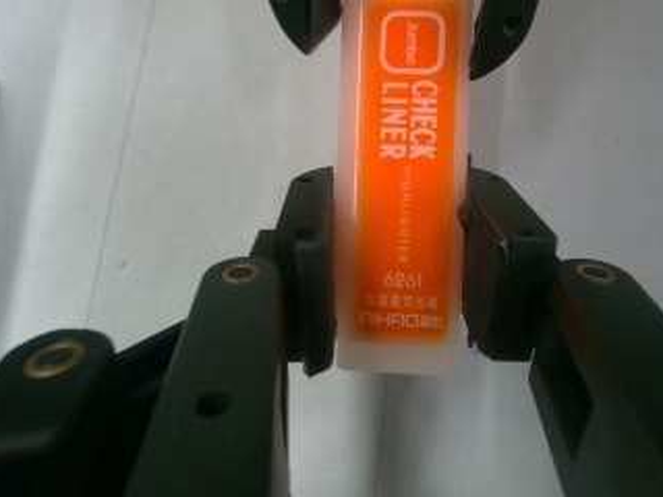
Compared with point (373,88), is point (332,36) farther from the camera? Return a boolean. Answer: True
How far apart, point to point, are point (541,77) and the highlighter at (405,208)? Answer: Approximately 80 millimeters.
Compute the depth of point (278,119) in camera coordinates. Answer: Approximately 140 millimeters.
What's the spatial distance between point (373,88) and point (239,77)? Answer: Approximately 81 millimeters.
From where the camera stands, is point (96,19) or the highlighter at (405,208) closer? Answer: The highlighter at (405,208).
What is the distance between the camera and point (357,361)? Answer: Approximately 82 millimeters.
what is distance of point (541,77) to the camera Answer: Approximately 126 millimeters.
